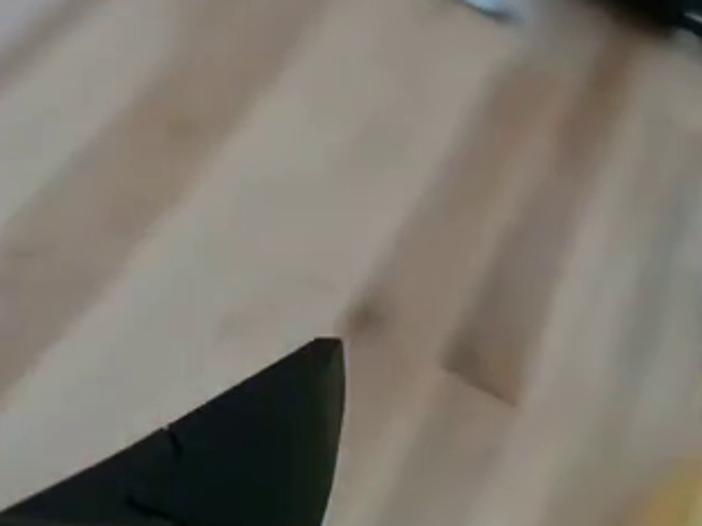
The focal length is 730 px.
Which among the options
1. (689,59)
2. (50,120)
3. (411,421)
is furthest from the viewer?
(689,59)

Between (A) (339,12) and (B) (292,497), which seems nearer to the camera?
(B) (292,497)

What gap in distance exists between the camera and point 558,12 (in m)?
0.429

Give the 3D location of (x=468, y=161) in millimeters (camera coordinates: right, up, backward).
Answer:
(60, 51, -364)

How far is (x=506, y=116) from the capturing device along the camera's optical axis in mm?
382

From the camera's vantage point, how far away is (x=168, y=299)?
0.998ft

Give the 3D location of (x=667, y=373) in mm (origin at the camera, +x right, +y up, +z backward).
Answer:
(148, -52, -328)

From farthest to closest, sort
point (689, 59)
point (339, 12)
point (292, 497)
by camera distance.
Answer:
point (689, 59) > point (339, 12) > point (292, 497)

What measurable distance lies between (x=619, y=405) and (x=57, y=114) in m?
0.276

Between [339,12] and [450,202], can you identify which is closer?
[450,202]

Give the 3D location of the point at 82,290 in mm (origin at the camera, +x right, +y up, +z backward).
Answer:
(-101, -10, -300)

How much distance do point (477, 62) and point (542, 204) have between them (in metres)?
0.093

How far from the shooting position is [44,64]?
34.4cm

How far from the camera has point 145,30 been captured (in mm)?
363

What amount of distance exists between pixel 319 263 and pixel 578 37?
0.224m

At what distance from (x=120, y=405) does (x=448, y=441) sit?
12.4cm

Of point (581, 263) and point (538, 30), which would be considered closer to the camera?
point (581, 263)

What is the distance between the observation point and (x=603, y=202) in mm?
368

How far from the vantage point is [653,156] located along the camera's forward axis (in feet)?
1.278

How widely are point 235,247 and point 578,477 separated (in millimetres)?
173

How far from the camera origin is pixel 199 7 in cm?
37.6

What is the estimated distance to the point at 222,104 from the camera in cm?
35.2

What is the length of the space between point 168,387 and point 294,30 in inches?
7.63
